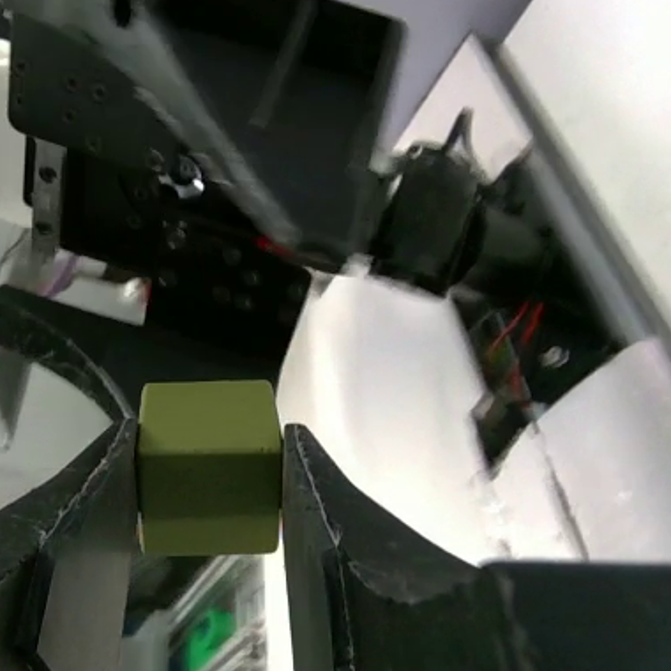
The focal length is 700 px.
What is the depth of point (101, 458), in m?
0.119
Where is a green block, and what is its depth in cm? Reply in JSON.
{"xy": [209, 447], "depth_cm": 13.8}
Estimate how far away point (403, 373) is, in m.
0.617
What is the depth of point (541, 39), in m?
0.561
